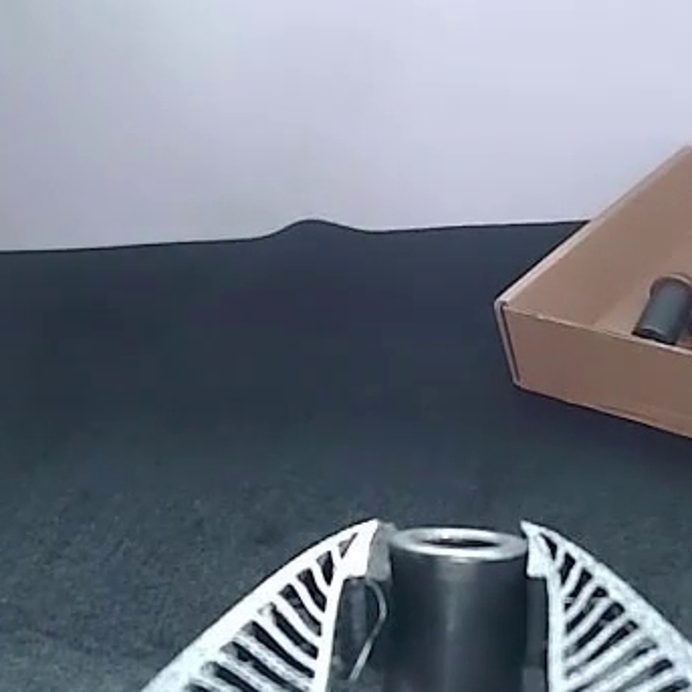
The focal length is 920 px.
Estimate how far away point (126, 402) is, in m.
0.47
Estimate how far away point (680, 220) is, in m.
0.44
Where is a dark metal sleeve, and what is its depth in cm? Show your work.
Position in the image: (458, 602)
Edge pixels: (383, 673), (520, 680)
Size in the image = √((520 − 383)² + (680 − 673)²) = 137 px
Real size ≈ 1.9 cm
Distance = focal length × real size / size in the image = 920 × 1.9 / 137 = 12.8 cm
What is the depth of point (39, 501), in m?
0.41
